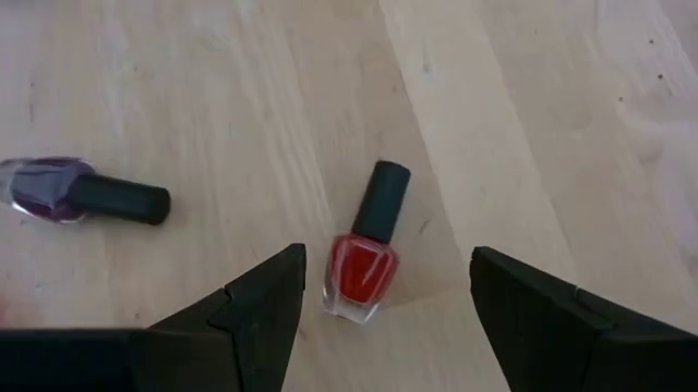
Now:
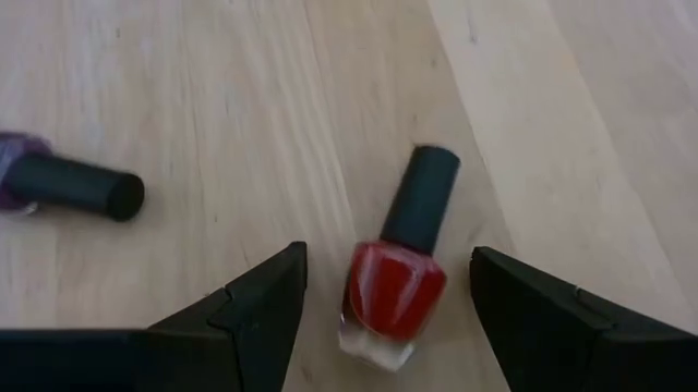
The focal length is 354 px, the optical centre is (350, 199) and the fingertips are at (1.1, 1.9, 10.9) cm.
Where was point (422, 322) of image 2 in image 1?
[382, 291]
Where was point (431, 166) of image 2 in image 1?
[388, 178]
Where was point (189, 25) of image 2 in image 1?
[194, 61]
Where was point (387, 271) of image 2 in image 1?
[357, 257]
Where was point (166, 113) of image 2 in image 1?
[181, 137]
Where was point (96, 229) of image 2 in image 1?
[134, 231]
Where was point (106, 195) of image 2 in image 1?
[146, 207]
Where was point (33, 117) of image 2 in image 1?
[76, 144]
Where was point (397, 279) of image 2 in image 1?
[365, 263]
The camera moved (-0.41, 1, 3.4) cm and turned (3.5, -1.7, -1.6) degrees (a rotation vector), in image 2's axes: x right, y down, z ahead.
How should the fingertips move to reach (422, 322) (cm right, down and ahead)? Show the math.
In image 1: (382, 291)
Lens distortion: small
Without the rotation = (382, 291) rotated by (-3.5, 1.7, 1.6) degrees = (390, 316)
Shift in x = 390 − 422 = -32 px
Pixels from centre = 390 − 350 = 40 px
Depth = (focal length × move right − pixels from centre × move ahead) / shift = (354 × (-0.41) − 40 × 3.4) / (-32) = (-145.14 − 136) / (-32) = -281.14 / (-32) = 8.8 cm
Right of the camera = (x − centre x) × depth / focal length = (422 − 350) × 8.8 / 354 = 1.8 cm
Down from the camera = (y − centre y) × depth / focal length = (322 − 199) × 8.8 / 354 = 3.1 cm
Offset = (right, down, depth) − fingertips = (1.8, 3.1, 8.8) − (1.1, 1.9, 10.9) = (0.7, 1.2, -2.1) cm
Between the fingers? yes
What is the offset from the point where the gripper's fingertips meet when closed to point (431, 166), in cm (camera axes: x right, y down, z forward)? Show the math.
In image 1: (388, 178)
Lens distortion: small
Without the rotation = (388, 178) rotated by (-3.5, 1.7, 1.6) degrees = (399, 201)
Shift in y = 201 − 166 = 35 px
Pixels from centre = 201 − 199 = 2 px
Depth = (focal length × move down − pixels from centre × move ahead) / shift = (354 × 1 − 2 × 3.4) / 35 = (354 − 6.8) / 35 = 347.2 / 35 = 9.9 cm
Right of the camera = (x − centre x) × depth / focal length = (431 − 350) × 9.9 / 354 = 2.3 cm
Down from the camera = (y − centre y) × depth / focal length = (166 − 199) × 9.9 / 354 = -0.9 cm
Offset = (right, down, depth) − fingertips = (2.3, -0.9, 9.9) − (1.1, 1.9, 10.9) = (1.2, -2.8, -1.0) cm
Between the fingers? no
